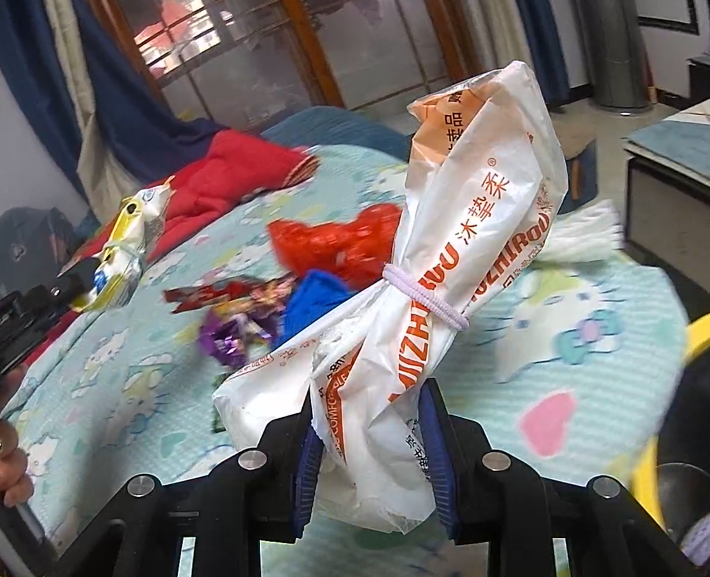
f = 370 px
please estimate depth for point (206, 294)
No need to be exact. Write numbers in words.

Three hundred fifteen millimetres

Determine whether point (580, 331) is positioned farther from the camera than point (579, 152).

No

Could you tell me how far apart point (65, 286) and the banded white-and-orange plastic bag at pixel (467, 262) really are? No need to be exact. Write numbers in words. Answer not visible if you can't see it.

Two hundred nineteen millimetres

